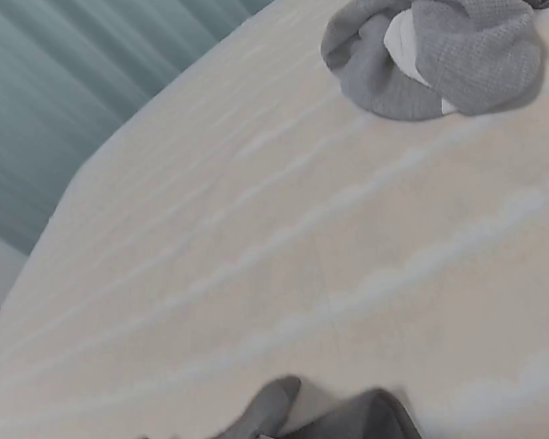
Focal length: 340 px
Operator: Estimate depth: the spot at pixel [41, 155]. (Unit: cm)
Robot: The range from the camera to the spot at pixel [41, 155] is 164.0 cm.
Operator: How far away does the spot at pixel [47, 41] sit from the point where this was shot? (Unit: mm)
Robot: From the lens, the spot at pixel [47, 41] is about 1255 mm away.
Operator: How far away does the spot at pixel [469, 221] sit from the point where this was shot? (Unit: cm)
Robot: From the lens, the spot at pixel [469, 221] is about 17.3 cm away.
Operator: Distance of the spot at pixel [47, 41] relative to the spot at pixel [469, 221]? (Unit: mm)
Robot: A straight line from the spot at pixel [469, 221] to the spot at pixel [47, 41] would be 1720 mm long.
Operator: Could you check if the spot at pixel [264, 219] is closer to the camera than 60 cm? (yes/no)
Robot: yes
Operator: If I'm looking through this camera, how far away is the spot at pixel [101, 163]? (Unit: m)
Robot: The spot at pixel [101, 163] has a depth from the camera of 1.012 m.
